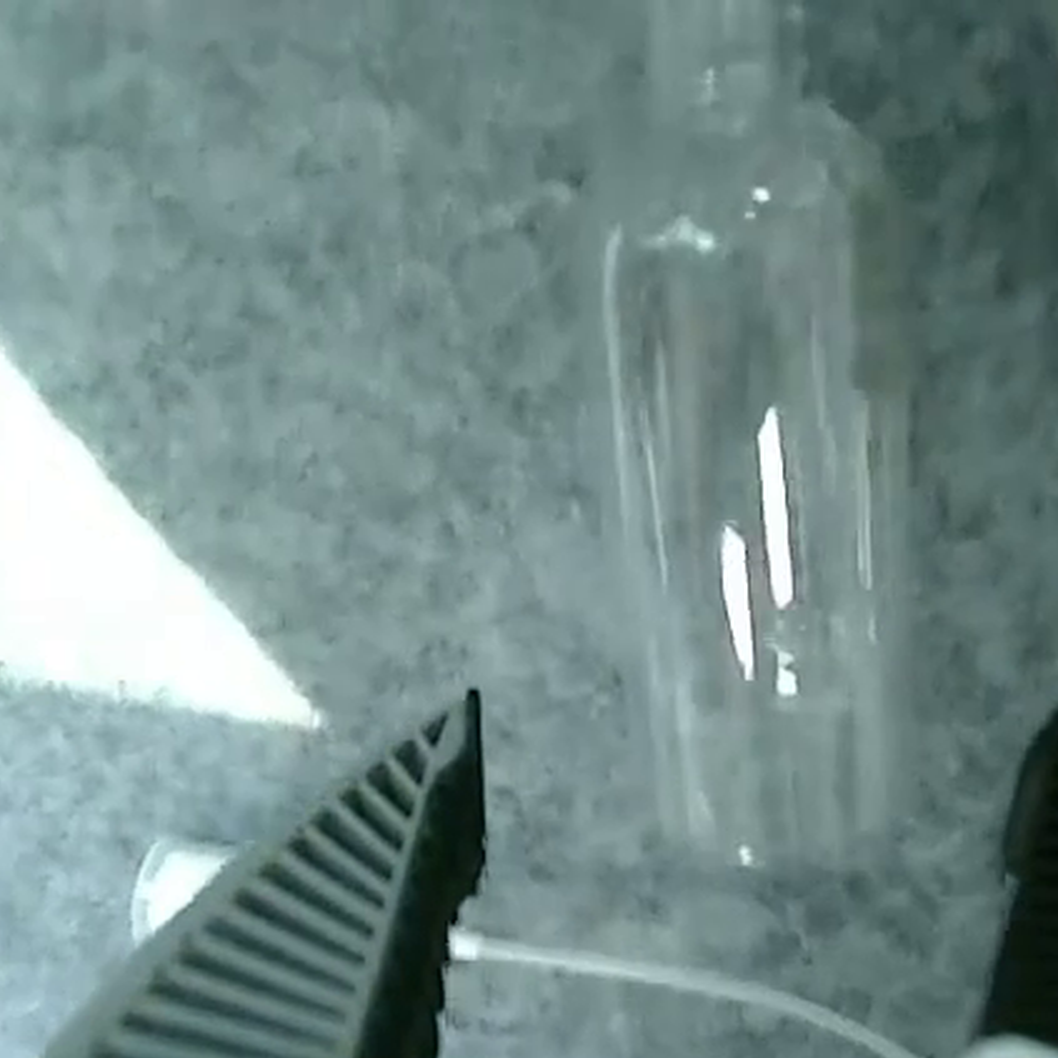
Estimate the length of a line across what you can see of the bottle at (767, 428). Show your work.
Actual size ≈ 4.4 cm
Opposite edges: (610, 440), (907, 419)
Apparent size = √((907 − 610)² + (440 − 419)²) = 298 px
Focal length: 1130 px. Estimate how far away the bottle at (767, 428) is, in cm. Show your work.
Distance from the camera = focal length × actual size ÷ apparent size = 1130 × 4.4 ÷ 298 = 16.7 cm
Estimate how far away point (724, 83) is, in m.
0.147
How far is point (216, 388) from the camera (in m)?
0.161
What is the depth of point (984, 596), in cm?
17.8
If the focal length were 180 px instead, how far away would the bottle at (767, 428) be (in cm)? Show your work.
Distance from the camera = focal length × actual size ÷ apparent size = 180 × 4.4 ÷ 298 = 2.7 cm
